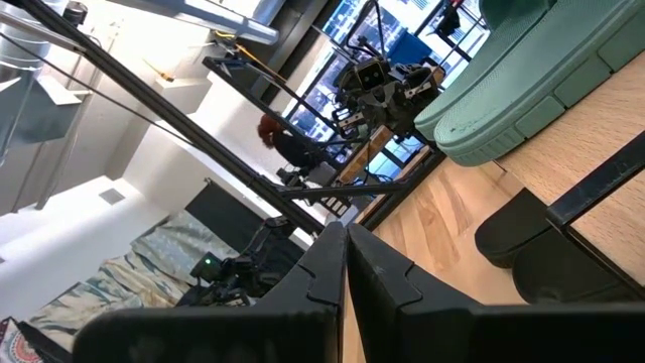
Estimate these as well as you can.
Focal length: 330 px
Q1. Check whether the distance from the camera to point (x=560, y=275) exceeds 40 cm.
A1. no

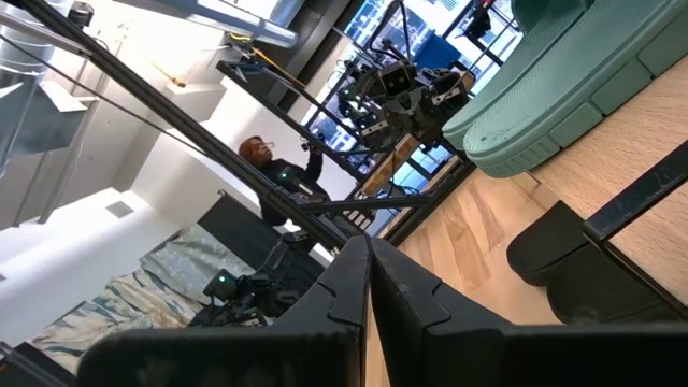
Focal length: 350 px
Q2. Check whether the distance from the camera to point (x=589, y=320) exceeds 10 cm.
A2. yes

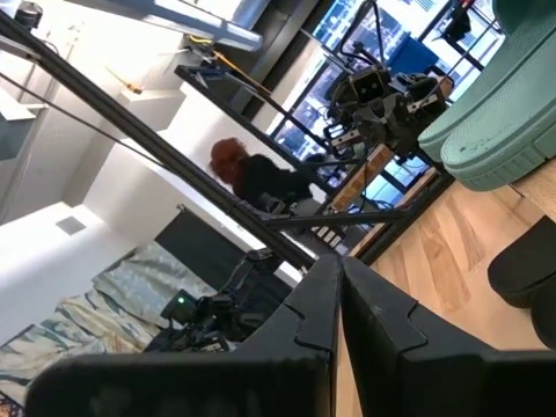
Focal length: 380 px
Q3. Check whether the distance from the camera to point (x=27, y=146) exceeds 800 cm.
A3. no

